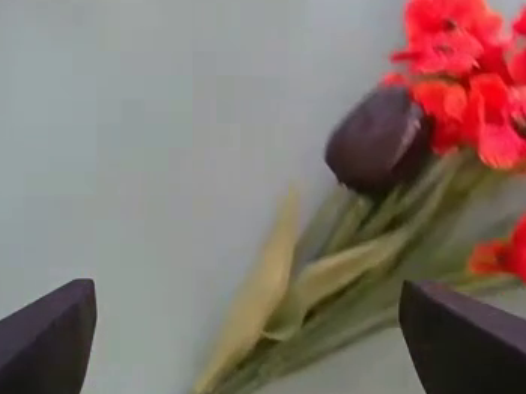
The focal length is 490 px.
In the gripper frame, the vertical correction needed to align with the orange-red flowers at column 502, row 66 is 4.6 cm up.
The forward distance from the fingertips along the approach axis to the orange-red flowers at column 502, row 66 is 11.2 cm.
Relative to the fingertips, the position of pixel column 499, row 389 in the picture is lower.
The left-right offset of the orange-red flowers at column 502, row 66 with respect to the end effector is 10.6 cm right.
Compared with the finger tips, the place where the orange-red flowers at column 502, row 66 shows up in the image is higher.
